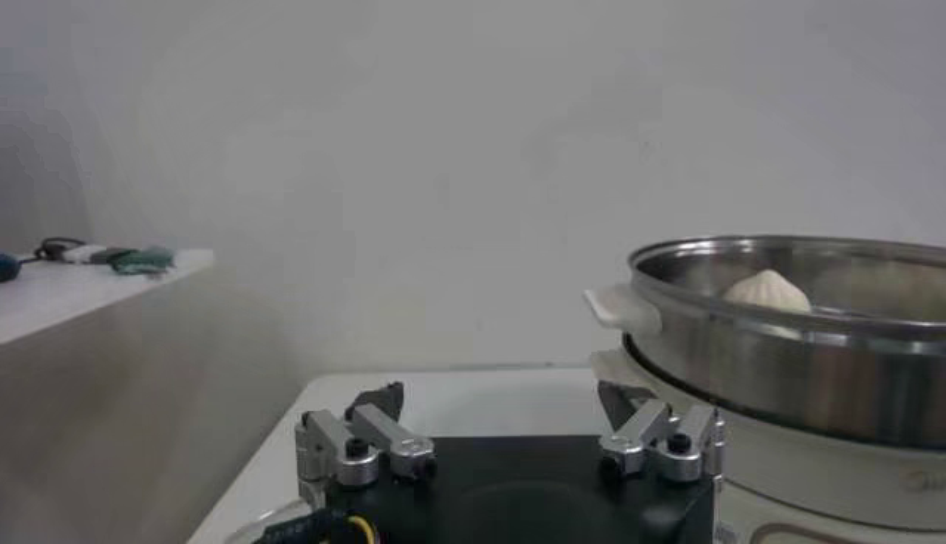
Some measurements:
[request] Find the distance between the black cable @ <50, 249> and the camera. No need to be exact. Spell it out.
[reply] fifty-six centimetres
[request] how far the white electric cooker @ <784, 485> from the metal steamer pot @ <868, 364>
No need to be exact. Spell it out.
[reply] nine centimetres
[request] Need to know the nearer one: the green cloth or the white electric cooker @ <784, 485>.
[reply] the white electric cooker
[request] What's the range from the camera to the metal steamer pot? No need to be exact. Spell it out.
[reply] twenty-six centimetres
